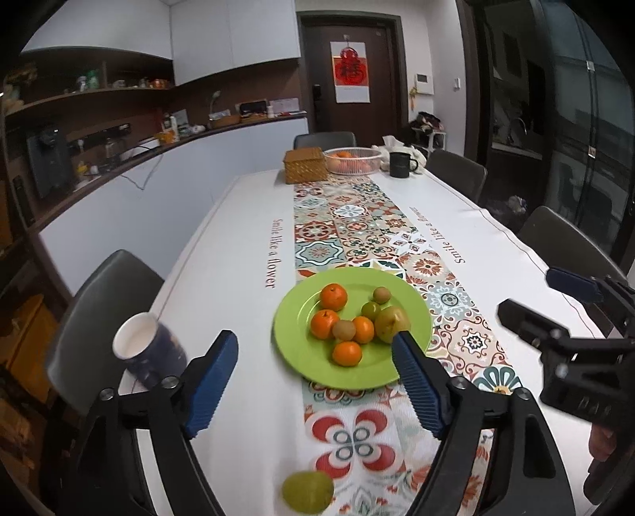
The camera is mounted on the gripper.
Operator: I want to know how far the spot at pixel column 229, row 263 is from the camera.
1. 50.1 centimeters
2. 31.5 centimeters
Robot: 1. 50.1 centimeters
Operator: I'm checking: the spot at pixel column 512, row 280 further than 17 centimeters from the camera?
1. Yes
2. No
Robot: 1. Yes
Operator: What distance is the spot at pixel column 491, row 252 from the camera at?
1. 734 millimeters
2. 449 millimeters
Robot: 2. 449 millimeters
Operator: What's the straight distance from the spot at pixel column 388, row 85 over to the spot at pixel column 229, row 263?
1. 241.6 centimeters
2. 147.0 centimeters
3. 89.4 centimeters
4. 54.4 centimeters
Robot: 1. 241.6 centimeters
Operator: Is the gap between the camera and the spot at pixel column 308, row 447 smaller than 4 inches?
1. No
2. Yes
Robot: 1. No
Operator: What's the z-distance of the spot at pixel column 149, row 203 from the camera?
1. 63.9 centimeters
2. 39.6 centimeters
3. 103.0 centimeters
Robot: 3. 103.0 centimeters
